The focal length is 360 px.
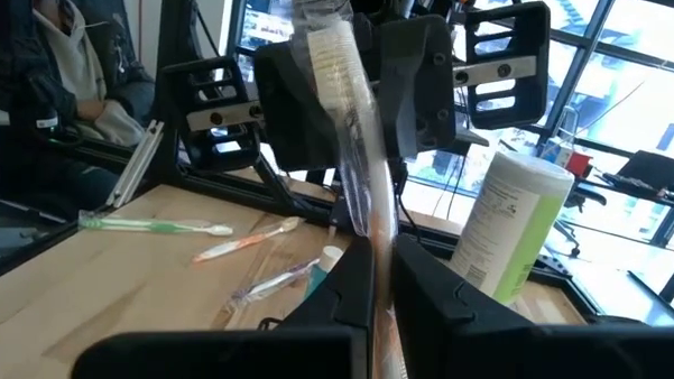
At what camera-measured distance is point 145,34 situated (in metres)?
3.268

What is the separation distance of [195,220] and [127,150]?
0.793 ft

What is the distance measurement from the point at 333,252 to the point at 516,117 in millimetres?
256

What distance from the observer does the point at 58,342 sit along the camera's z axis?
319mm

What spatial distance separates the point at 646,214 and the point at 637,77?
4.183 ft

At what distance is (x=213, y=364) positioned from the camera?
3.5 centimetres

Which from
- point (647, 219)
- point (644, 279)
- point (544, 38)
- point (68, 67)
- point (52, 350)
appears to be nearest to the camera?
point (544, 38)

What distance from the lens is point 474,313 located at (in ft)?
0.199

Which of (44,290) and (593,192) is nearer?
(44,290)

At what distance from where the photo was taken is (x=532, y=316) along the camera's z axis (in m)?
0.519

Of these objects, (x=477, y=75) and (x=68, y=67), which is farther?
(x=68, y=67)

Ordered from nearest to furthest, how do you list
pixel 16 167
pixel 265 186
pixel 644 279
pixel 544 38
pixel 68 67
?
pixel 544 38 < pixel 265 186 < pixel 16 167 < pixel 68 67 < pixel 644 279

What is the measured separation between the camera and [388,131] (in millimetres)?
115

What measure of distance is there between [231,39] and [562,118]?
326.1 cm

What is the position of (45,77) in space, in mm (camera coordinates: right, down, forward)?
(-496, -190, 628)

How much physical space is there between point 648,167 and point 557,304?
2.346 metres

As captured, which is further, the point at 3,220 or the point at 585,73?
the point at 585,73

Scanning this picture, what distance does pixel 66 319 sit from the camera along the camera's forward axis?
1.123 feet

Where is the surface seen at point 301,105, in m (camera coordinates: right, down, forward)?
(-0.015, -0.036, 0.154)

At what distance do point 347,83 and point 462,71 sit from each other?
0.303ft

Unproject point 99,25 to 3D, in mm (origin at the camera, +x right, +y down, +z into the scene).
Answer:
(-892, -617, 1376)

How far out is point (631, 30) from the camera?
3.110 meters

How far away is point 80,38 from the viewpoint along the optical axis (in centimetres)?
128.5
